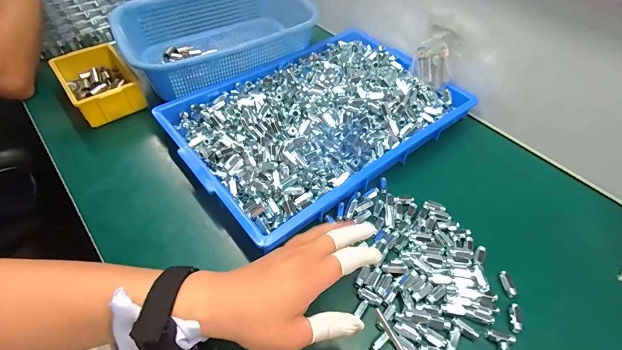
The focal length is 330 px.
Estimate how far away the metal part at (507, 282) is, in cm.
37.7
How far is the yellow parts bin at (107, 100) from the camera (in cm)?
55.1
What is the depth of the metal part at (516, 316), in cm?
35.5
